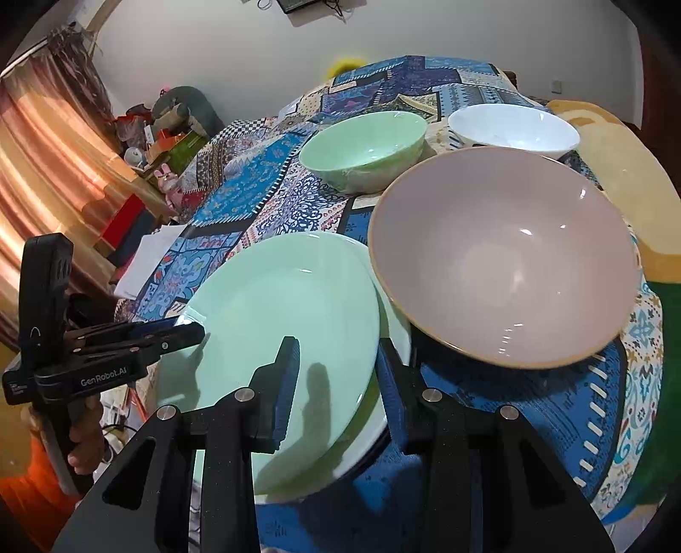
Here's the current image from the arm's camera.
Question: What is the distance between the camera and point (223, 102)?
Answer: Approx. 132.0 centimeters.

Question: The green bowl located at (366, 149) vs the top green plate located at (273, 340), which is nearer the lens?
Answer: The top green plate.

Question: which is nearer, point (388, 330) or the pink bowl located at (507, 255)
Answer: Point (388, 330).

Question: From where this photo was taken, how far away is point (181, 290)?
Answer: Approx. 32.3 centimeters.

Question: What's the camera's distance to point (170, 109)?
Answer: Approx. 120.9 centimeters.

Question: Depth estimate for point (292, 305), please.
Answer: Approx. 15.3 centimeters.

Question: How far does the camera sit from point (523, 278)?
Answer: Approx. 13.5 centimeters.

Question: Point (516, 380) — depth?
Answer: Approx. 10.3 centimeters.

